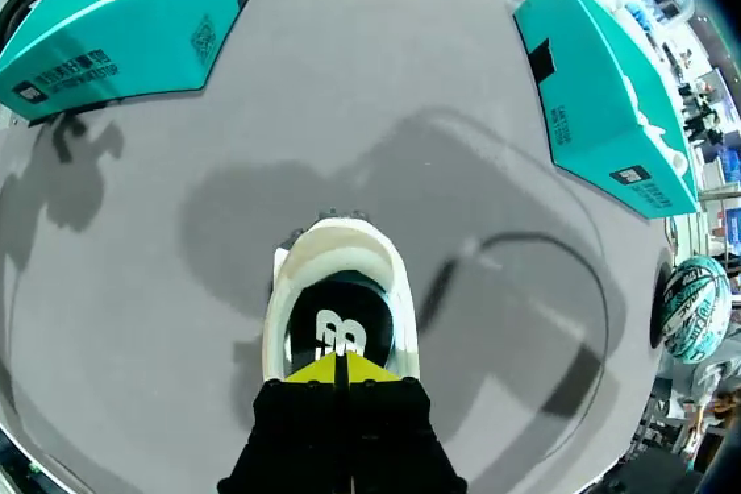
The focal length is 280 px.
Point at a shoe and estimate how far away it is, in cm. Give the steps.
Pixel: (340, 301)
Endpoints: (271, 296), (409, 293)
Apparent size = √((409 - 271)² + (296 - 293)²) = 138 px
Actual size ≈ 6.7 cm
Distance from the camera = focal length · actual size / apparent size = 280 · 6.7 / 138 = 13.6 cm
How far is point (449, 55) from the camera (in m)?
0.25
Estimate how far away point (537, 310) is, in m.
0.24
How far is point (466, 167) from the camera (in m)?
0.24
